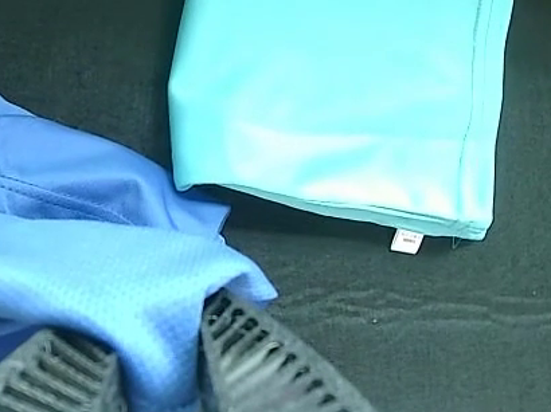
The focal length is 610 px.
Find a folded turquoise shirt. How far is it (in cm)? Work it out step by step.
Position in the image: (342, 70)
Edges: (174, 47), (501, 107)
Apparent span = sqrt((501 - 174)**2 + (107 - 47)**2) = 332 px
Physical span ~ 17.2 cm
Distance from the camera = focal length * physical span / apparent span = 610 * 17.2 / 332 = 31.6 cm
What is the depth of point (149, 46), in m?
0.32
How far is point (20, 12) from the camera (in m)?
0.32
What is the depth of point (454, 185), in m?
0.31
